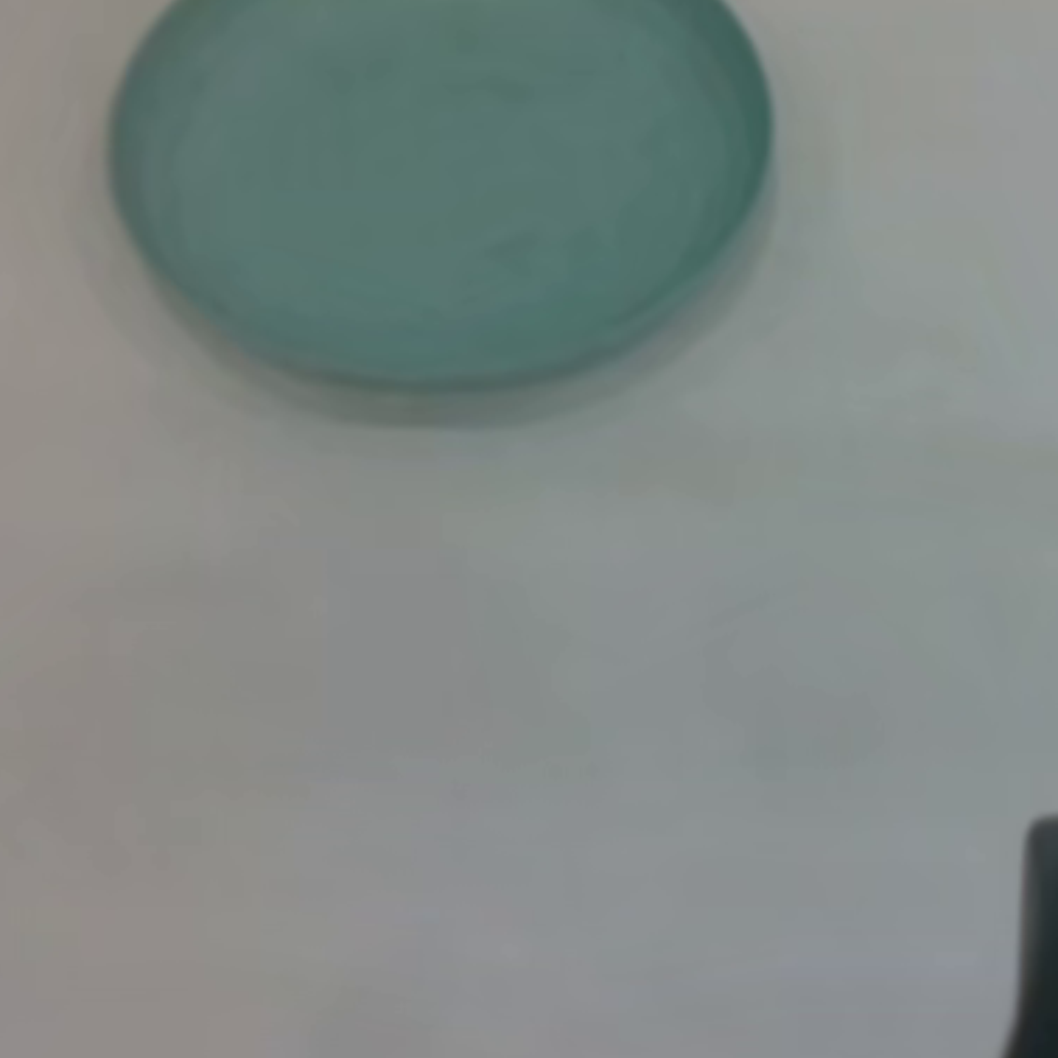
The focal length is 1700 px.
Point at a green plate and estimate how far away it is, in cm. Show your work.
Pixel: (440, 132)
Edges: (110, 144), (771, 144)
Size in the image = 771 - 110 = 661 px
Physical size: about 20.8 cm
Depth = focal length * physical size / size in the image = 1700 * 20.8 / 661 = 53.5 cm
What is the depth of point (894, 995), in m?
0.428
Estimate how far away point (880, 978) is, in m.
0.430
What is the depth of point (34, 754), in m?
0.445
